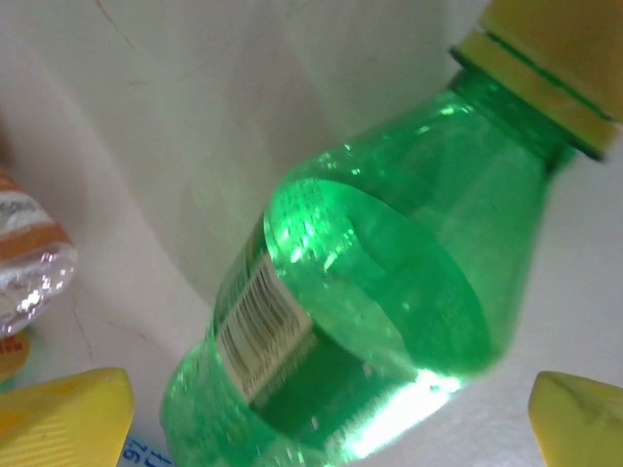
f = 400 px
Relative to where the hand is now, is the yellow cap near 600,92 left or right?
right

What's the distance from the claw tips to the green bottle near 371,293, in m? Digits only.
0.033

